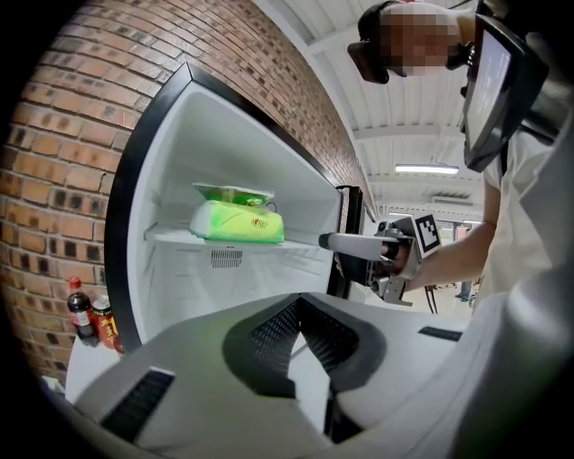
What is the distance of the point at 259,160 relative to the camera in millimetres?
209

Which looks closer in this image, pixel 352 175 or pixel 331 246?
pixel 331 246

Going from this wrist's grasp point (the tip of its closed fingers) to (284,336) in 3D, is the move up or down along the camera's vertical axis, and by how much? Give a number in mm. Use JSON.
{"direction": "down", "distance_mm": 26}

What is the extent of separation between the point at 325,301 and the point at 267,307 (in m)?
0.040

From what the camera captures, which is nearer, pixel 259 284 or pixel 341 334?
pixel 341 334

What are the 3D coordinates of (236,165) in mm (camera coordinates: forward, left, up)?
(219, 111, 110)

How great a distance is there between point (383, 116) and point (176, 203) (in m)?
2.629

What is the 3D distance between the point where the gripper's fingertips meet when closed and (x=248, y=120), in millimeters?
192

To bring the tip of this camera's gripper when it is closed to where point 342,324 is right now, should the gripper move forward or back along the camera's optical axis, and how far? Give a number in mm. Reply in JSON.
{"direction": "back", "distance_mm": 47}

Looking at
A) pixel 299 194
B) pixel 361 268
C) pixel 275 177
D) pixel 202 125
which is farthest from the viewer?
pixel 299 194

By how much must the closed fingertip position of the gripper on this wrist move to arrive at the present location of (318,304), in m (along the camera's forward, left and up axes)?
(-0.024, -0.006, -0.001)

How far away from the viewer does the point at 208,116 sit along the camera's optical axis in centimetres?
11.1

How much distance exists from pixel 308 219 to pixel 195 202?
0.276 metres

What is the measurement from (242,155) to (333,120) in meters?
1.476

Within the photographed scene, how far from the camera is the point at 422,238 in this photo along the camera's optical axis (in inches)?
5.41

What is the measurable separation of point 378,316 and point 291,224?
333 mm

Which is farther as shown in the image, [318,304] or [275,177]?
[275,177]

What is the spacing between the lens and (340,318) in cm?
6.7

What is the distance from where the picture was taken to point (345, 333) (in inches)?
2.38

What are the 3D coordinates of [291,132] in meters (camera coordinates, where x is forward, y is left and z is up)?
(0.692, 0.042, 0.548)

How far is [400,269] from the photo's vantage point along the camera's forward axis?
0.151 meters

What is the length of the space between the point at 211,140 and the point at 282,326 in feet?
0.754

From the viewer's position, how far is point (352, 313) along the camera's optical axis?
0.072 meters

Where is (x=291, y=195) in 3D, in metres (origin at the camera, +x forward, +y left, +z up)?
(0.357, 0.019, 0.083)

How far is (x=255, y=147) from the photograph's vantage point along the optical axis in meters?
0.176

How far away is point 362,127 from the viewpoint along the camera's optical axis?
1890mm

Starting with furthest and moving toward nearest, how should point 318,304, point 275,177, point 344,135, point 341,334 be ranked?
point 344,135 > point 275,177 > point 318,304 > point 341,334
